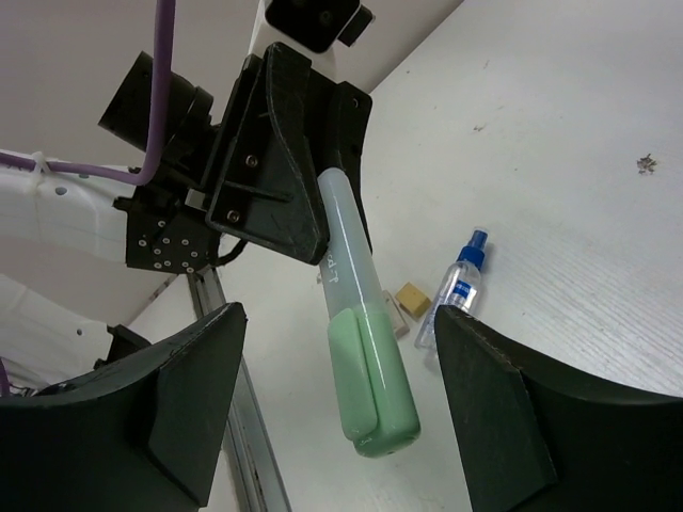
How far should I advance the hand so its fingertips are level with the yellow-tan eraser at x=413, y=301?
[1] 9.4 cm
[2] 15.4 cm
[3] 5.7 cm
[2] 15.4 cm
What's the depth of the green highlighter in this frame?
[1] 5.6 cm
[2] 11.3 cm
[2] 11.3 cm
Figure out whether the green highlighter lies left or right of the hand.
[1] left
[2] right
[2] right
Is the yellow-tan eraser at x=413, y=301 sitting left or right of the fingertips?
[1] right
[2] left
[1] right
